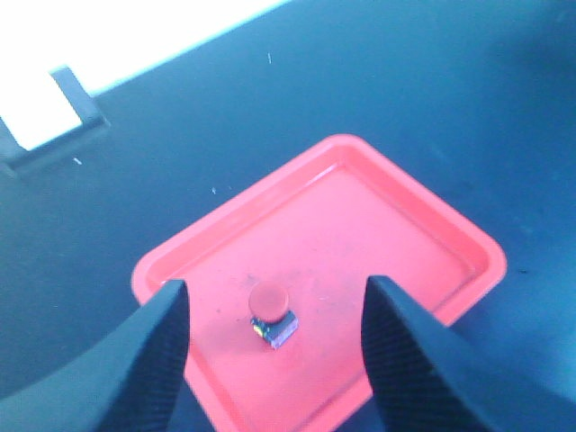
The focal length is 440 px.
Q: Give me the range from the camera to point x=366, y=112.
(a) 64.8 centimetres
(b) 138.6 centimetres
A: a
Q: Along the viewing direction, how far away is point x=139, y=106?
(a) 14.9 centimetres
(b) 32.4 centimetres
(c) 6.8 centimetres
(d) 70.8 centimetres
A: d
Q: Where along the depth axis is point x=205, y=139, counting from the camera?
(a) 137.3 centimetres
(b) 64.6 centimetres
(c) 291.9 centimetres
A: b
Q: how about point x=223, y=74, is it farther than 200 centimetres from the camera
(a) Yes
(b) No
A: b
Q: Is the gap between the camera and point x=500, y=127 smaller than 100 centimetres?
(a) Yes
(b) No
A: a
